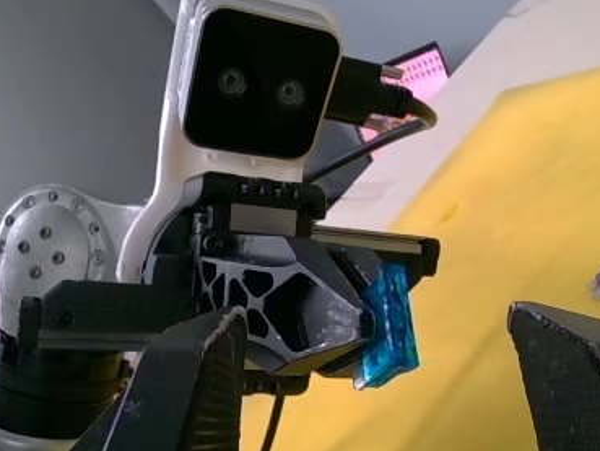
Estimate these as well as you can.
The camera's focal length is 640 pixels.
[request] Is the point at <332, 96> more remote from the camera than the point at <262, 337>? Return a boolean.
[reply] True
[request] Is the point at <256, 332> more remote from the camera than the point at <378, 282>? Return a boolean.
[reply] True
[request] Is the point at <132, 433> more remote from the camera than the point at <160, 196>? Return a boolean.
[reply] False
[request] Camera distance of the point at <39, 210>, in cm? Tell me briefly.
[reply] Roughly 25.9 cm from the viewpoint.
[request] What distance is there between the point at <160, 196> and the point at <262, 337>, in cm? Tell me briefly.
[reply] Looks like 7.6 cm.
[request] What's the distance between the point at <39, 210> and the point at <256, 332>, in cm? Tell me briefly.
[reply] Roughly 14.5 cm.
